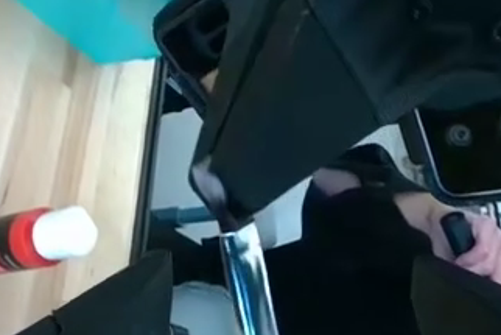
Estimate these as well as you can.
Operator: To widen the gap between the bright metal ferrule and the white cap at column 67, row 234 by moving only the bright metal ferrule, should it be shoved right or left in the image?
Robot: right
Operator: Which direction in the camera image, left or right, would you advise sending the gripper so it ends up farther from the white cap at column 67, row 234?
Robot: right
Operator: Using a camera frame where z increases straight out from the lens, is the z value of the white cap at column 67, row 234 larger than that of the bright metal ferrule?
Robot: yes
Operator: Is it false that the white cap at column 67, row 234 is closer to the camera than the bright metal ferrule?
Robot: yes
